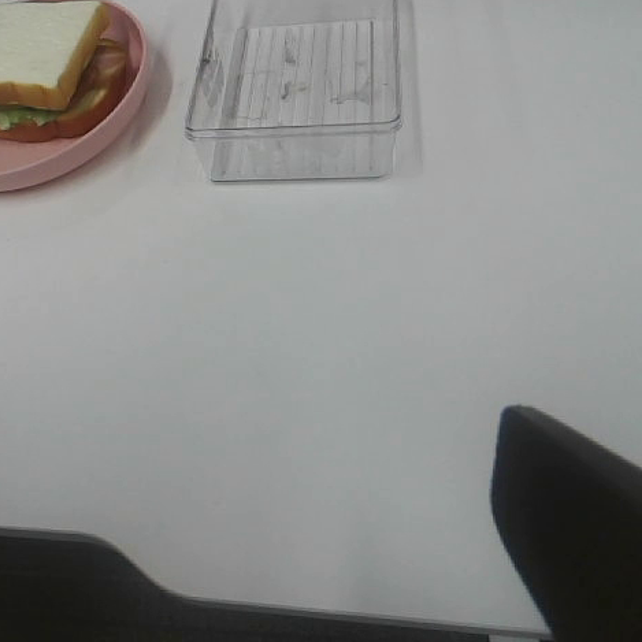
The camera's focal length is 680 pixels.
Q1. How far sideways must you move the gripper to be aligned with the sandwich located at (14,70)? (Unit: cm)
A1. 14.0 centimeters to the left.

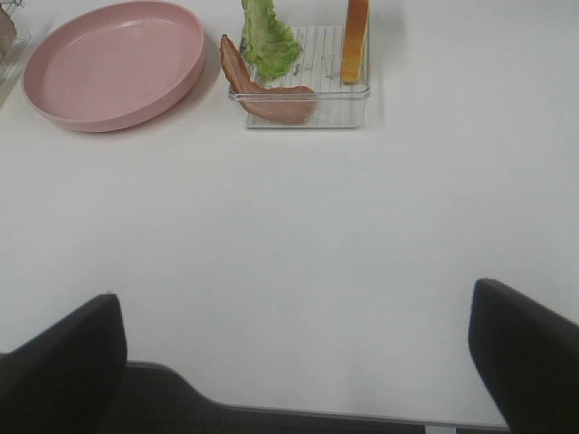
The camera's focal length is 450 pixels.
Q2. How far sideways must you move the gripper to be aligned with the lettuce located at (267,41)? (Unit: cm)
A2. 1.5 centimeters to the left.

